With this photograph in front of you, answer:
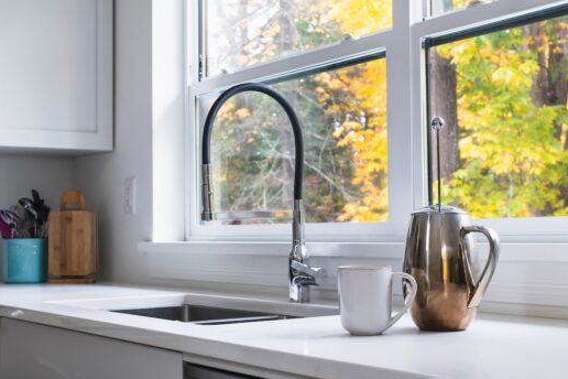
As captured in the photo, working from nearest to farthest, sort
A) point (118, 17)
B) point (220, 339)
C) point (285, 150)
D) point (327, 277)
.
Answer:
1. point (220, 339)
2. point (327, 277)
3. point (285, 150)
4. point (118, 17)

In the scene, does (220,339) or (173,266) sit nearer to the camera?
(220,339)

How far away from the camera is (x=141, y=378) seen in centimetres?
164

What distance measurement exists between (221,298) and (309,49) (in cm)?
75

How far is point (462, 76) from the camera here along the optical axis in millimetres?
2017

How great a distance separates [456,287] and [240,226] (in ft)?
4.28

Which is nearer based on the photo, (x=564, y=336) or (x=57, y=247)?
(x=564, y=336)

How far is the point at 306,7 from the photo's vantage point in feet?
8.41

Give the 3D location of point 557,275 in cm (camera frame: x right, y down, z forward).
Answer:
(51, 16, 169)

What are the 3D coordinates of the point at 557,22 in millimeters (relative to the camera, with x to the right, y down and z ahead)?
(555, -339, 1817)

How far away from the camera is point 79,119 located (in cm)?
313

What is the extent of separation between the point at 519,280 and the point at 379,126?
64 centimetres

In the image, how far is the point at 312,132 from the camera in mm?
2495

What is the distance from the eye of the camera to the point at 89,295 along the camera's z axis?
250 centimetres

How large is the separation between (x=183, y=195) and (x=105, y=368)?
132 cm

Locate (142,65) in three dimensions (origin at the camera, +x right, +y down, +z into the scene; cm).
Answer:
(-49, -43, 305)

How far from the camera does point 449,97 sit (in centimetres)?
204

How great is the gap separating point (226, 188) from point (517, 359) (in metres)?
1.77

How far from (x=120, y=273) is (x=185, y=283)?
0.45 meters

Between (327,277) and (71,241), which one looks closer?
(327,277)

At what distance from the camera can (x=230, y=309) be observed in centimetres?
230

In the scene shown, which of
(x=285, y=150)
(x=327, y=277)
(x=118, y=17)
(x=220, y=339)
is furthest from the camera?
(x=118, y=17)

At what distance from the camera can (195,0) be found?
10.1ft
